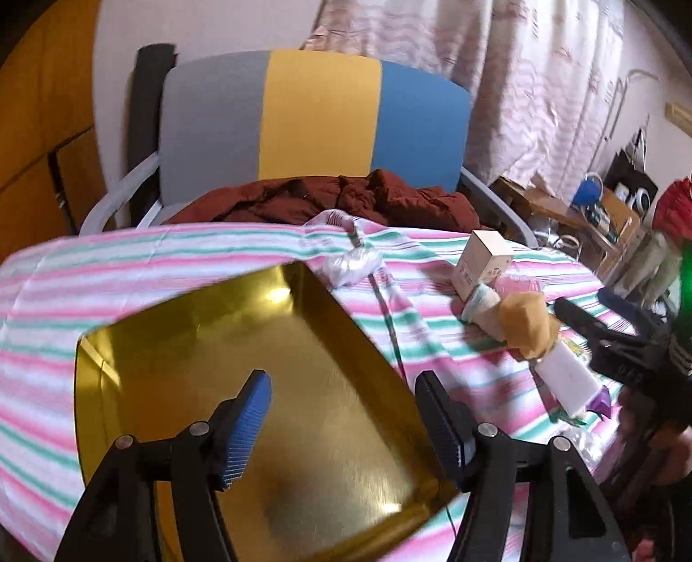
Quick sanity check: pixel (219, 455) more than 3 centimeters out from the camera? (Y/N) Y
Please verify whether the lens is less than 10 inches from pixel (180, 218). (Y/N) N
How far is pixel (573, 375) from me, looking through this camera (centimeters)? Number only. 24.9
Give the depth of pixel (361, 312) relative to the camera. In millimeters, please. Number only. 325
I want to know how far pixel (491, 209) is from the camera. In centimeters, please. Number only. 82.5
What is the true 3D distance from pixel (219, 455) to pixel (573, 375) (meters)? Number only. 0.385
